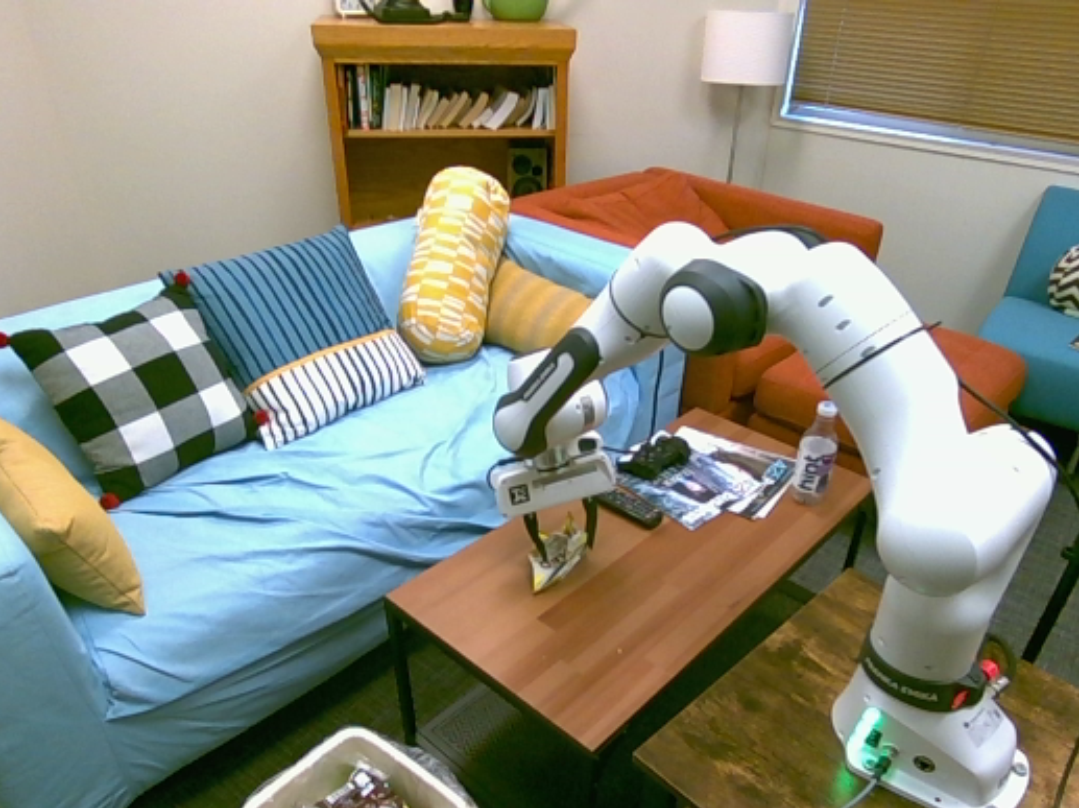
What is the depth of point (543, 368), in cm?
109.5
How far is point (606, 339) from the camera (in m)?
1.032
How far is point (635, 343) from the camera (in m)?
1.026
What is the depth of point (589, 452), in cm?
132.8
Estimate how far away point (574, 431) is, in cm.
120.6
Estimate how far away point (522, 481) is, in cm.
133.3
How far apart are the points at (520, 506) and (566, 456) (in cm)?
11.3
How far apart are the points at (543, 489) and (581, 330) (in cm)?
36.5
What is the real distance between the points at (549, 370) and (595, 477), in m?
0.312
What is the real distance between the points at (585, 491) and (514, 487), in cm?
11.9
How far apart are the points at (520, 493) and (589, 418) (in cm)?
19.7
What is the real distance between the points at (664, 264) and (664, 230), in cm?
4.3
